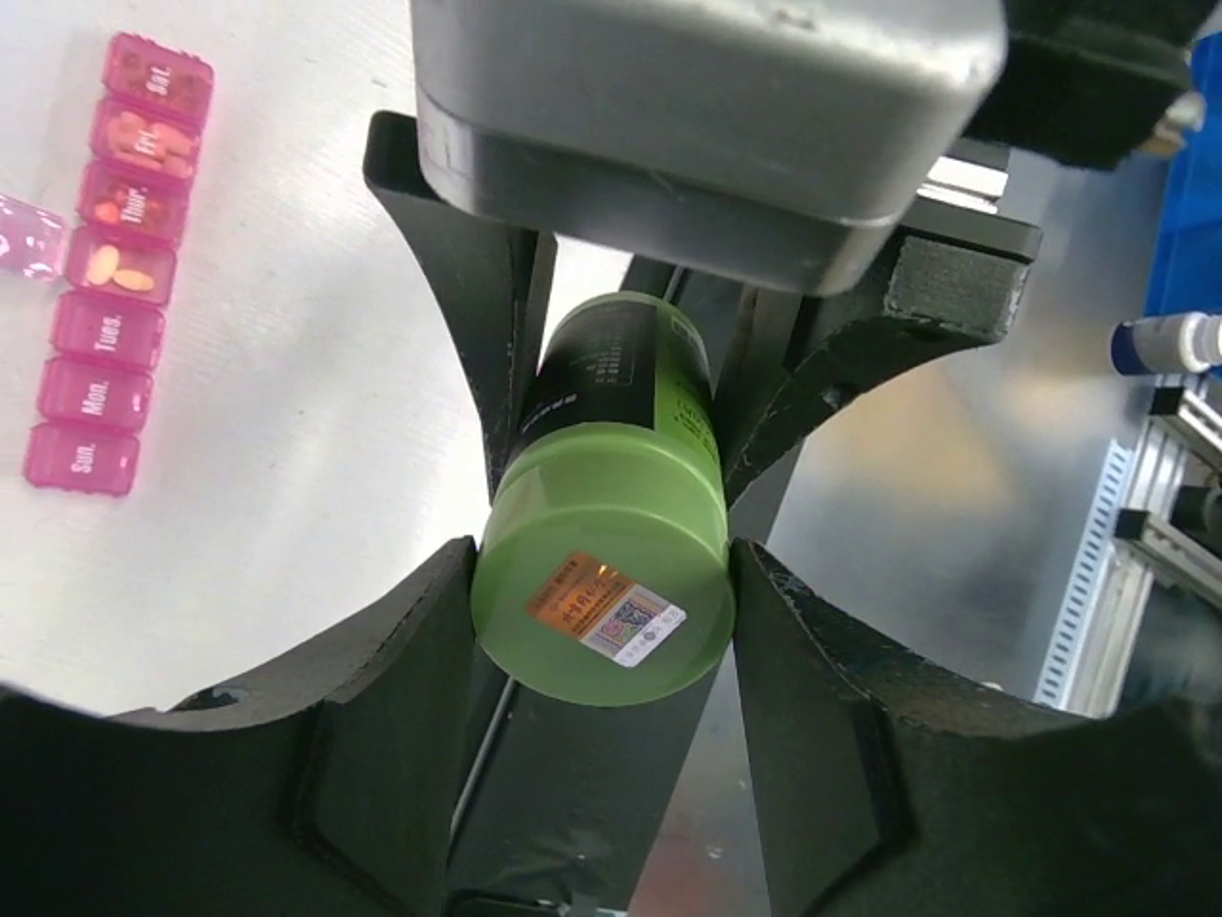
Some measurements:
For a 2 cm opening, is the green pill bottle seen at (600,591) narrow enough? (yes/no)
No.

